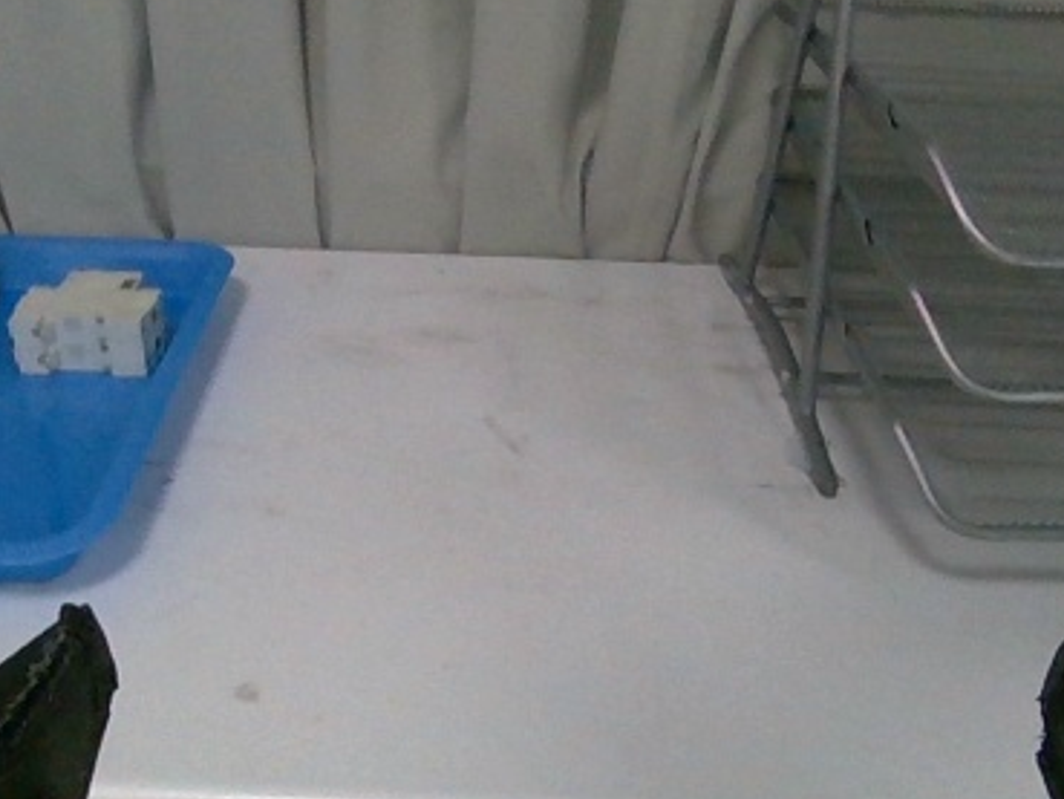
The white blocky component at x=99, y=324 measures 8.6 centimetres across.
